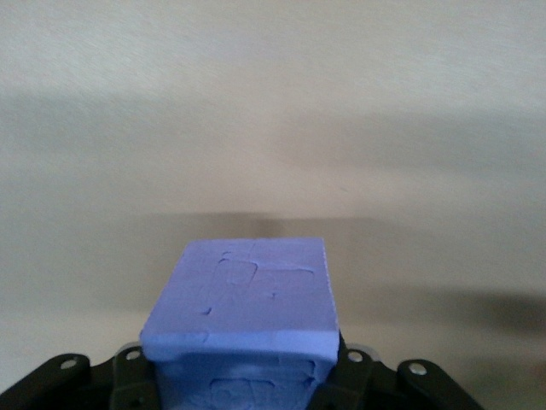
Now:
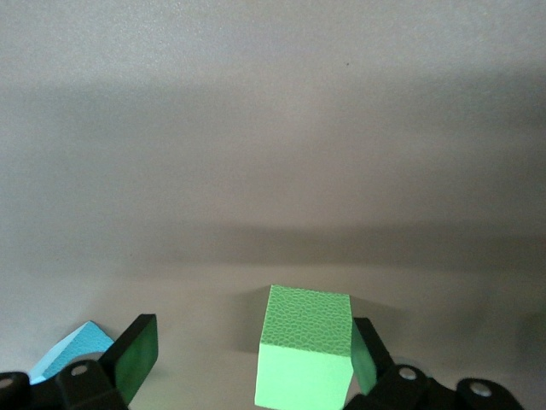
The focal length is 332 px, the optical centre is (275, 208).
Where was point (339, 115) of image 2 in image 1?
[334, 233]
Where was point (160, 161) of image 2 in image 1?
[147, 263]
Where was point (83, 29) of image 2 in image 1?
[78, 133]
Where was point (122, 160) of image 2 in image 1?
[106, 258]
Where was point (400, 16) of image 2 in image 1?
[396, 153]
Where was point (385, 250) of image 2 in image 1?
hidden
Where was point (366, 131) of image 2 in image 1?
[359, 248]
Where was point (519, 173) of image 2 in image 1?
[498, 294]
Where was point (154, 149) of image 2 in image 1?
[142, 251]
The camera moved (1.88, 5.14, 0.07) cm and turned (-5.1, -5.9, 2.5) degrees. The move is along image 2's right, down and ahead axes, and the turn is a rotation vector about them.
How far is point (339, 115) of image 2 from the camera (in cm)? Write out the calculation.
In image 1: (334, 233)
Lens distortion: small
Without the rotation = (334, 233) rotated by (5.1, 5.9, -2.5) degrees = (370, 200)
Shift in y = 200 - 115 = 85 px
Pixels from centre = 200 - 208 = -8 px
Depth = (focal length · move down - pixels from centre · move ahead) / shift = (332 · 5.14 - (-8) · 0.07) / 85 = (1706.48 - (-0.56)) / 85 = 1707.04 / 85 = 20.1 cm
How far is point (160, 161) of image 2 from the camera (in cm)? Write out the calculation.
In image 1: (147, 263)
Lens distortion: small
Without the rotation = (147, 263) rotated by (5.1, 5.9, -2.5) degrees = (188, 236)
Shift in y = 236 - 161 = 75 px
Pixels from centre = 236 - 208 = 28 px
Depth = (focal length · move down - pixels from centre · move ahead) / shift = (332 · 5.14 - 28 · 0.07) / 75 = (1706.48 - 1.96) / 75 = 1704.52 / 75 = 22.7 cm
